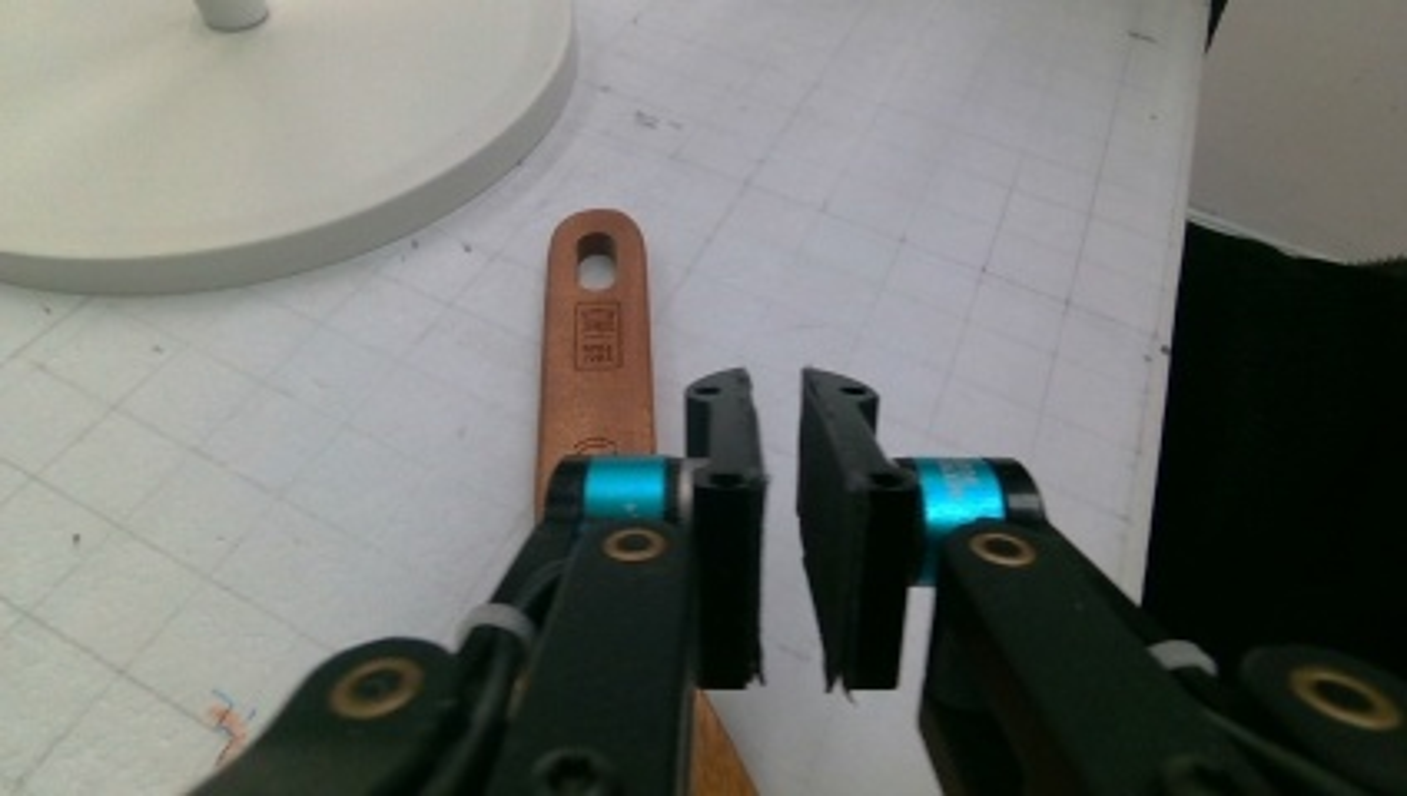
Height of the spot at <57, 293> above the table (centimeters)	0
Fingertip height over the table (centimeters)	5
